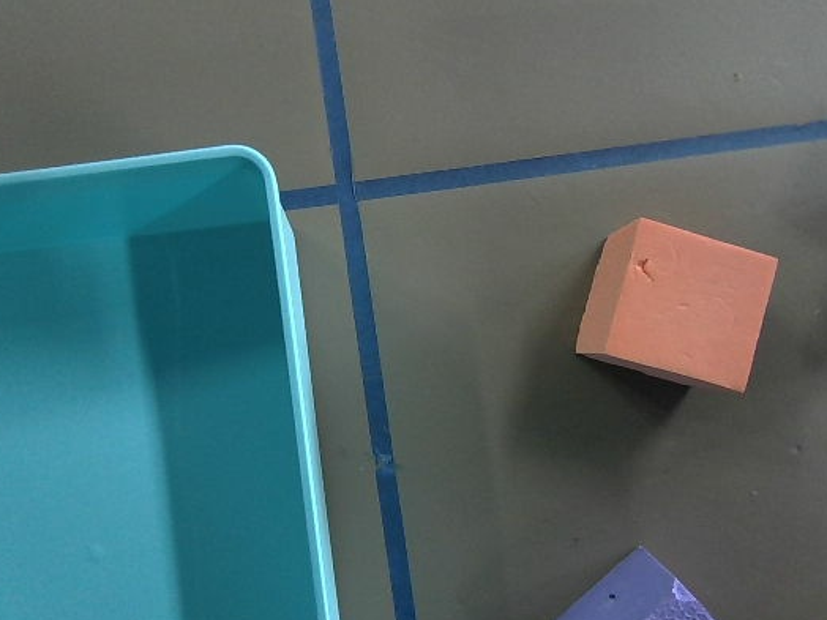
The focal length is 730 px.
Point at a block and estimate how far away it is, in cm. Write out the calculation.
Pixel: (677, 298)
Endpoints: (594, 281), (760, 328)
Span in pixels = √((760 − 594)² + (328 − 281)²) = 173 px
Actual span ≈ 7.6 cm
Distance = focal length × actual span / span in pixels = 730 × 7.6 / 173 = 32.1 cm
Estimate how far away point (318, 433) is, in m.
0.36
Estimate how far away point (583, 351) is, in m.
0.35
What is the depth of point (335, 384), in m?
0.36
